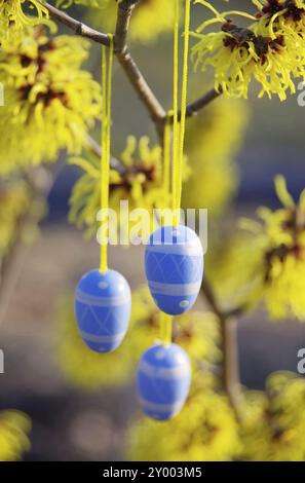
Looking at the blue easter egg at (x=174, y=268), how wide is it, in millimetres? 20 millimetres.
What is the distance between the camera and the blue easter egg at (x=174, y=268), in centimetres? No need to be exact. 38 centimetres.
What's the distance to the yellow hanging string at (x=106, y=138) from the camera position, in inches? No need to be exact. 16 inches.
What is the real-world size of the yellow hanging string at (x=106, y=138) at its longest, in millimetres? 92 millimetres.
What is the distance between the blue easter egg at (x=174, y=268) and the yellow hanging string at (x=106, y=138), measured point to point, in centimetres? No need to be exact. 6 centimetres.
